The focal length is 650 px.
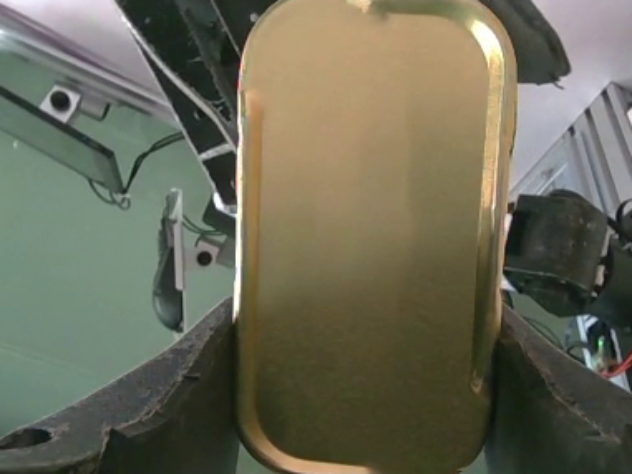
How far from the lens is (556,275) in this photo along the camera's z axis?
1.554 ft

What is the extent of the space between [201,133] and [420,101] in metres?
0.154

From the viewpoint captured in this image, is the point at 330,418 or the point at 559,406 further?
the point at 330,418

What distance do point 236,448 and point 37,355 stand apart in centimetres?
159.9

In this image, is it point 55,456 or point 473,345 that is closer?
point 55,456

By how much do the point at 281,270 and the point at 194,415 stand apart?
33 mm

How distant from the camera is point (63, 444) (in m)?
0.073

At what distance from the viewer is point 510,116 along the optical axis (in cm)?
11.1

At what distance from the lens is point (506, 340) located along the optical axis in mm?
115

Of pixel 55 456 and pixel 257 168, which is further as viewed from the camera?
pixel 257 168

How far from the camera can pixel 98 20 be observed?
2.546 feet

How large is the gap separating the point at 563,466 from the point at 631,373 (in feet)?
1.656

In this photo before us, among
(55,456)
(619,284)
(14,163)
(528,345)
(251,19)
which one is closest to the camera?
(55,456)

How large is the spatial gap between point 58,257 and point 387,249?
4.425 ft

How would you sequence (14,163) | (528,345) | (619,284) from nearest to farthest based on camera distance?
(528,345), (619,284), (14,163)

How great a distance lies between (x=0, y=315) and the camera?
4.919 ft

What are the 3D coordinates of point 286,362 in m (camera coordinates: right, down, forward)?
(-0.005, 0.024, 0.123)

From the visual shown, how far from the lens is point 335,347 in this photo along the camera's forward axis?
0.122 metres

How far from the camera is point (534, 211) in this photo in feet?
1.635

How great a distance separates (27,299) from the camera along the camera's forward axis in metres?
1.449

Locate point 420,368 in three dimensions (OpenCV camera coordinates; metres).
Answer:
(0.020, 0.025, 0.120)

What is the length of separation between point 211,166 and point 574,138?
620 millimetres

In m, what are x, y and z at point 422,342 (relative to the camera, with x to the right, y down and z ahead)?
(0.020, 0.020, 0.119)
